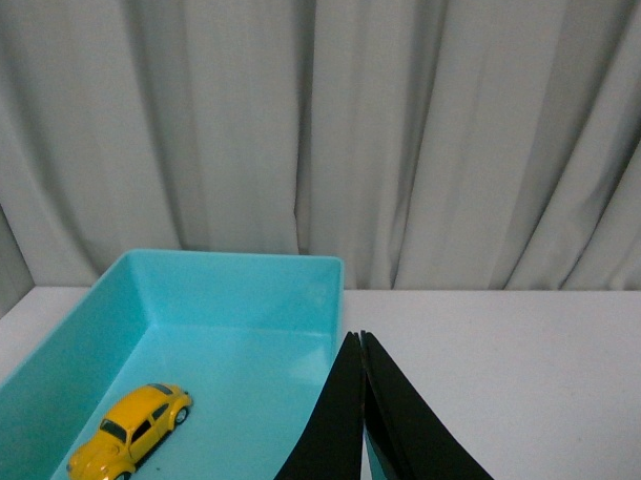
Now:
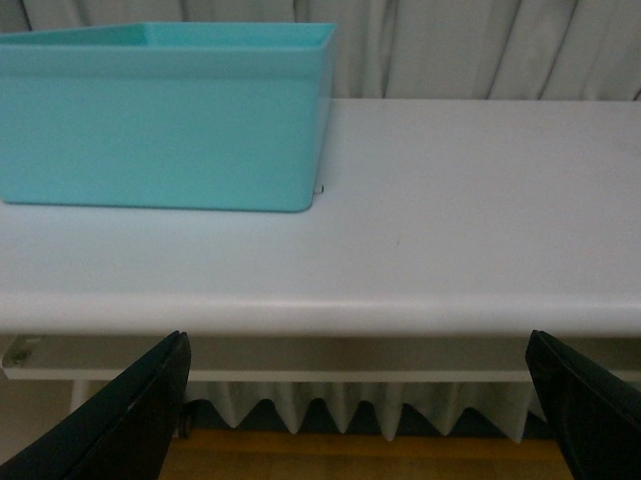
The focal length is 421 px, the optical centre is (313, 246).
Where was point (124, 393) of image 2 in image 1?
on the gripper
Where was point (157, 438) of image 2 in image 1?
on the gripper
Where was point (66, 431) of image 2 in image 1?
on the gripper
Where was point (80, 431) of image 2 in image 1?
on the gripper
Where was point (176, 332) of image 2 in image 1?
on the gripper
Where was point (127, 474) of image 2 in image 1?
on the gripper
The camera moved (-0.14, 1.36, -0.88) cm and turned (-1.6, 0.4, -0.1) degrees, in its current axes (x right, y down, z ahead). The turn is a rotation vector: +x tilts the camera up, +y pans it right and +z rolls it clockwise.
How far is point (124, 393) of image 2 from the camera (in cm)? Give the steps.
Match in image 1: it moves with the camera, so can't triangulate
Depth by eye ≈ 7.6 cm
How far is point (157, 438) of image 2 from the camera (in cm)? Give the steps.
Match in image 1: it moves with the camera, so can't triangulate
Depth by eye ≈ 8.4 cm
